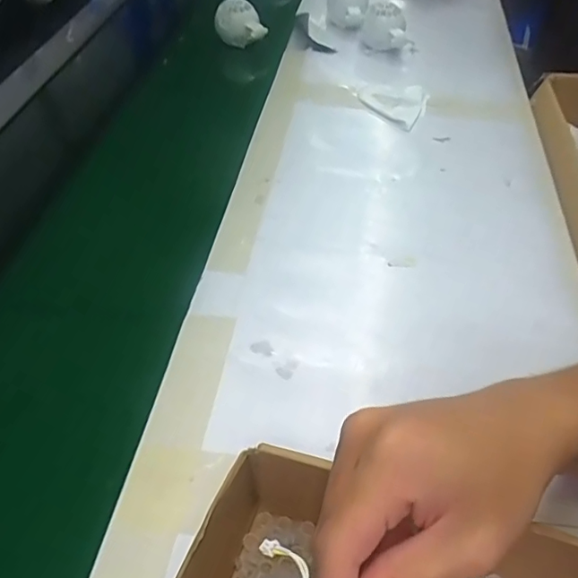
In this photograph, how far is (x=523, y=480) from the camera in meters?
0.208

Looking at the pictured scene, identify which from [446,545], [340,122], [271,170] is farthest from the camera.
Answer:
[340,122]

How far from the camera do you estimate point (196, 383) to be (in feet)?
1.291

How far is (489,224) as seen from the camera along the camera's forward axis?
518 mm

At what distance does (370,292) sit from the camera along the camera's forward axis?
46.1 cm

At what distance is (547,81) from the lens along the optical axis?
66.0 cm

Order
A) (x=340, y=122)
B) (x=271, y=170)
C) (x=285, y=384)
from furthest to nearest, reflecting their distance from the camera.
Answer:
1. (x=340, y=122)
2. (x=271, y=170)
3. (x=285, y=384)

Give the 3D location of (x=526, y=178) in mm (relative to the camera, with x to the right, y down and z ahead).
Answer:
(257, -120, 566)

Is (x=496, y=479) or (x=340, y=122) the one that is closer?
(x=496, y=479)

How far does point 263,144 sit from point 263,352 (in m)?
0.280

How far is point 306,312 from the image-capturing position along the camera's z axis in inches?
17.56

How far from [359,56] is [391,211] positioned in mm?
349

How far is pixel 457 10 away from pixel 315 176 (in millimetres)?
498

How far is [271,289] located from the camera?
0.461 metres

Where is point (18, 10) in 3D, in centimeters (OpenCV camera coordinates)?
(-41.2, -42.7, 86.6)

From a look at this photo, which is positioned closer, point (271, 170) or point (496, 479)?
point (496, 479)

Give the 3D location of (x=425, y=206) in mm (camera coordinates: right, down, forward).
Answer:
(139, -84, 540)

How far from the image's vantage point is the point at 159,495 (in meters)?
0.338

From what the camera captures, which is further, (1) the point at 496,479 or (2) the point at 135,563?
(2) the point at 135,563

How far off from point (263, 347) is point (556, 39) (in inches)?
26.98

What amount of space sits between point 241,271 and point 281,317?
0.065 meters

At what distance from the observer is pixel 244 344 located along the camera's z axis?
418mm

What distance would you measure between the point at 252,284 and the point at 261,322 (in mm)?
44
